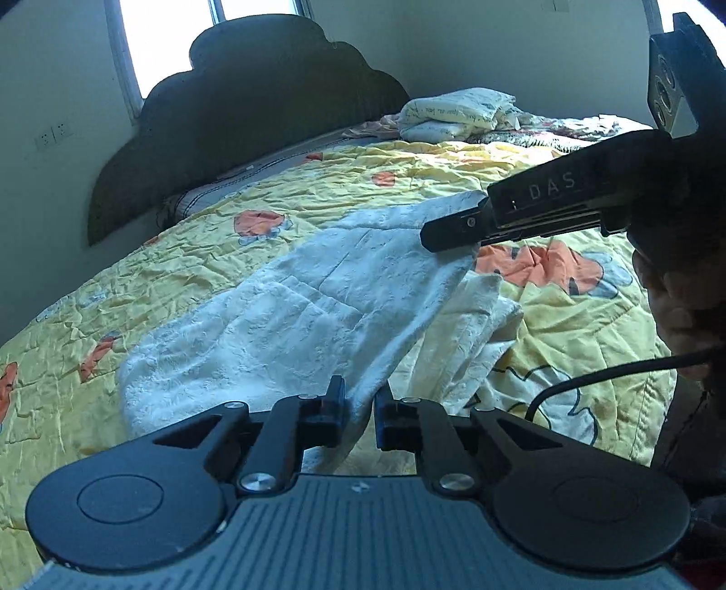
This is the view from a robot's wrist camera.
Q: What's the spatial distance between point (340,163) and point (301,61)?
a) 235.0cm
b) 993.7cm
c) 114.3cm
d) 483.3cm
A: c)
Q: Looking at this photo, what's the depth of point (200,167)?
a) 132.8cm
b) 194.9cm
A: a)
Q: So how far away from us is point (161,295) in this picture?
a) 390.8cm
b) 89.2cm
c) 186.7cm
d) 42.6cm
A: d)
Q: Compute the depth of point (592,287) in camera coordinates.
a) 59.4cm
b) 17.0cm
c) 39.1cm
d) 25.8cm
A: d)
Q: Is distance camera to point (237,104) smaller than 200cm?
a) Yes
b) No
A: a)
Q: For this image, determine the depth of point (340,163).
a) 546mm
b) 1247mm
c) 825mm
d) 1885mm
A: c)
